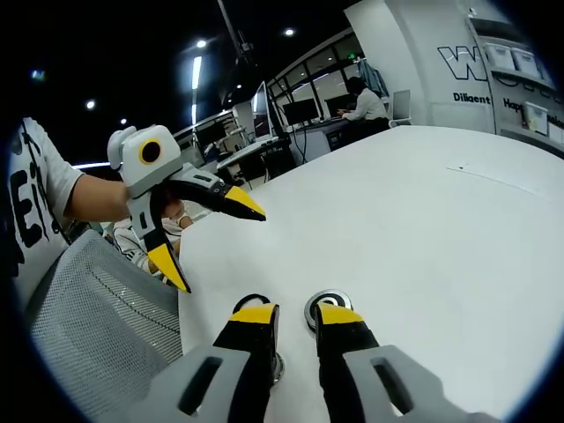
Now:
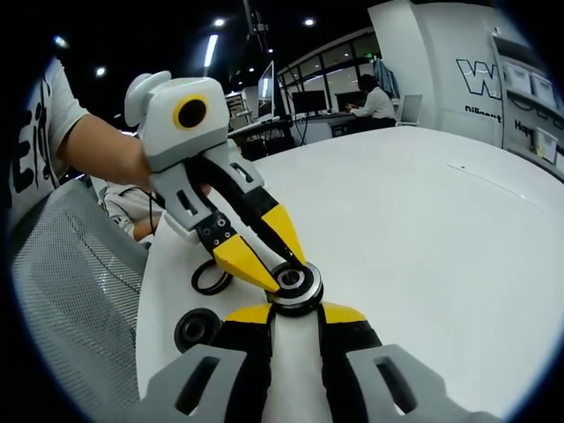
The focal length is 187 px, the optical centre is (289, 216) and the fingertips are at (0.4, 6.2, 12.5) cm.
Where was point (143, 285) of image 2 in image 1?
[181, 321]
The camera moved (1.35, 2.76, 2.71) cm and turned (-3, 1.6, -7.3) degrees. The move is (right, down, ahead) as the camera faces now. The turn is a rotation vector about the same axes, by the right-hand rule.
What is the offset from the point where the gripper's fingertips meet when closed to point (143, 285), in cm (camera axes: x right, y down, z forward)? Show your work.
Match in image 1: (181, 321)
Lens distortion: too large to triangulate
Depth by eye: about 17.0 cm
Right of the camera: about -18.6 cm
Down from the camera: about 8.7 cm
Offset = (right, down, depth) - fingertips = (-18.6, 8.7, 17.0) - (0.4, 6.2, 12.5) = (-19.0, 2.5, 4.5) cm
Between the fingers? no
